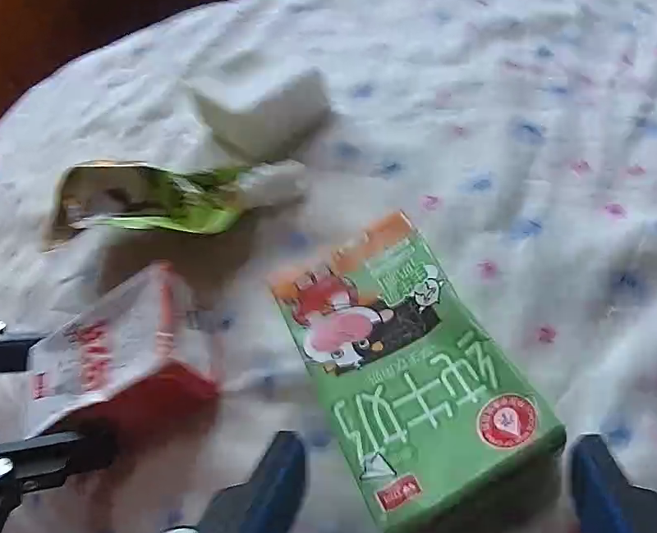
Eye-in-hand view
distant one of the spot at (202, 119), the green milk carton at (423, 378) = the spot at (202, 119)
estimated 3D distance, the green milk carton at (423, 378) to the spot at (90, 215) = 19.9 centimeters
farther-by the spot at (140, 7) vs the spot at (406, 143) = 121.9 centimeters
measured depth of the spot at (207, 165) = 26.8 centimeters
